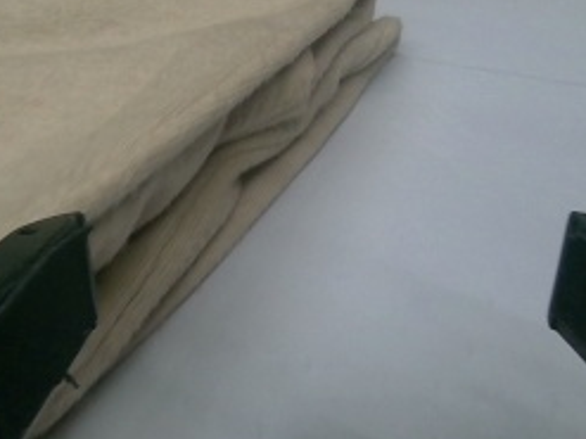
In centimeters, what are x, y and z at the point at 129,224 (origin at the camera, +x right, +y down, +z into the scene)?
(-4.4, 0.1, 13.8)

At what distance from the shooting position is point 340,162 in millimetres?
199

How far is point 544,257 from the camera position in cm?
16.5

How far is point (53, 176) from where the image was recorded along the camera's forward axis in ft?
0.418

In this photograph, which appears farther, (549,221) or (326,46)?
(326,46)

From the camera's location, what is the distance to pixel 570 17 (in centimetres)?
27.9

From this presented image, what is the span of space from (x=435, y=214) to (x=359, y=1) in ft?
0.362

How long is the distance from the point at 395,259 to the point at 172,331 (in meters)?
0.071

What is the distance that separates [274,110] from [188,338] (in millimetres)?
85

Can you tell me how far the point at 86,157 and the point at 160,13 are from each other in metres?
0.101

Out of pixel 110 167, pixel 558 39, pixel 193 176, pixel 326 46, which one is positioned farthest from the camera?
pixel 558 39

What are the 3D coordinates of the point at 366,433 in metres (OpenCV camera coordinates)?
(0.018, 0.052, 0.125)

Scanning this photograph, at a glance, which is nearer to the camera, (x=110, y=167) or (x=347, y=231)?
(x=110, y=167)

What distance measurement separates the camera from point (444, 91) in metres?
0.234

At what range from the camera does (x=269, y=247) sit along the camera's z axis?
170 mm

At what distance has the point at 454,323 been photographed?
148 millimetres

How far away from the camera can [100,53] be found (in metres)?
0.191

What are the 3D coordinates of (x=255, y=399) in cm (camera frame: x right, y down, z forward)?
(-1.0, 4.6, 13.3)

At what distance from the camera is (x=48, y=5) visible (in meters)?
0.210

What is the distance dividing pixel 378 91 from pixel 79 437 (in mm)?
180

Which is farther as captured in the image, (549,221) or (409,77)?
(409,77)

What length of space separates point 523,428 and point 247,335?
0.074 m

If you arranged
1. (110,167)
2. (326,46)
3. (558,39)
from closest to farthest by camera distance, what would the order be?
(110,167), (326,46), (558,39)
